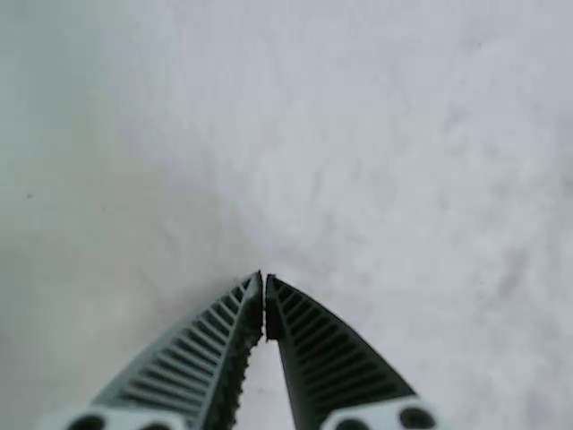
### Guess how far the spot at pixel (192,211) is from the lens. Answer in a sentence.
The spot at pixel (192,211) sits 5.0 in from the camera.

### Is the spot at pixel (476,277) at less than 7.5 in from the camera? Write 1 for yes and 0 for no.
1

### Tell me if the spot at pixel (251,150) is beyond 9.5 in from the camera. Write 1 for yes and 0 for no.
0

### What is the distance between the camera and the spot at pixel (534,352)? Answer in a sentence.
Judging by eye, the spot at pixel (534,352) is 4.9 in from the camera.

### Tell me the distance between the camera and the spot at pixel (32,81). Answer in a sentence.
The spot at pixel (32,81) sits 4.9 in from the camera.

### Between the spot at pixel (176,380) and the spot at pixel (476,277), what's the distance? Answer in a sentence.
As the crow flies, the spot at pixel (176,380) to the spot at pixel (476,277) is 3.6 in.

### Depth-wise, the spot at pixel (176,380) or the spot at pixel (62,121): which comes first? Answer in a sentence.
Of the spot at pixel (176,380) and the spot at pixel (62,121), the camera is closer to the spot at pixel (176,380).

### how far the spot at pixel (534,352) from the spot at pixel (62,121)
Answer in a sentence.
The spot at pixel (534,352) and the spot at pixel (62,121) are 6.4 in apart.

